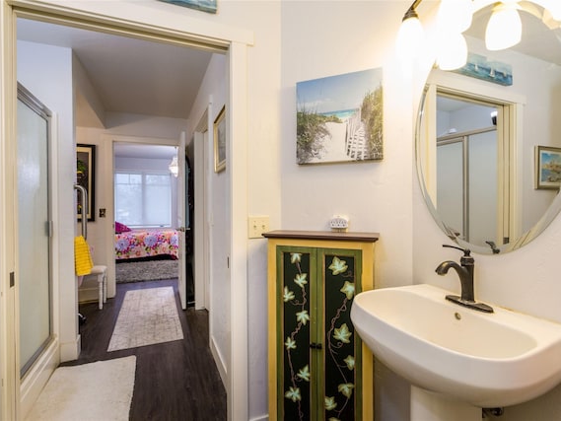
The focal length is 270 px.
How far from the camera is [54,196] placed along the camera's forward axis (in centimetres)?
207

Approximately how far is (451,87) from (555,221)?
24.2 inches

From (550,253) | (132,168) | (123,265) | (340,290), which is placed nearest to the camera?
(550,253)

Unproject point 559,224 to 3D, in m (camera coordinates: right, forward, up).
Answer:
(0.80, 0.81, -0.04)

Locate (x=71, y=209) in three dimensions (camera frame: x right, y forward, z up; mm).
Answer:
(-1712, 2138, 9)

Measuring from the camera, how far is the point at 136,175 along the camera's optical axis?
706 cm

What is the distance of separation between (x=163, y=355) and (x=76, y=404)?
648 mm

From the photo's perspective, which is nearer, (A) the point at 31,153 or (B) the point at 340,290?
(B) the point at 340,290

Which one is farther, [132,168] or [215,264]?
[132,168]

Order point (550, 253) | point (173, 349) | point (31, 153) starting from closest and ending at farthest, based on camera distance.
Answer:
point (550, 253), point (31, 153), point (173, 349)

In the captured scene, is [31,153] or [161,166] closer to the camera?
[31,153]

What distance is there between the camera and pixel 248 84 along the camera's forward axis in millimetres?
1402

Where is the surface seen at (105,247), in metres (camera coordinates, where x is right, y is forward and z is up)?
(-2.33, 3.50, -0.50)

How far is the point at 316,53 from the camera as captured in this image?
141 cm

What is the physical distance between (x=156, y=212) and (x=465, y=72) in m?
7.50

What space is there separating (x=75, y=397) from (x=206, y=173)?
2062 mm

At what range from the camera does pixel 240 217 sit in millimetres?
1382

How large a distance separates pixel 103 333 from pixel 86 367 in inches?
22.4

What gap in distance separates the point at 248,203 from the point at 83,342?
7.35 feet

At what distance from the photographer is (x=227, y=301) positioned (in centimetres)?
165

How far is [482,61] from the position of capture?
101 centimetres

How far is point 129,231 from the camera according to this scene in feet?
17.6

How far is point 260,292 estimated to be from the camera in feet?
4.78
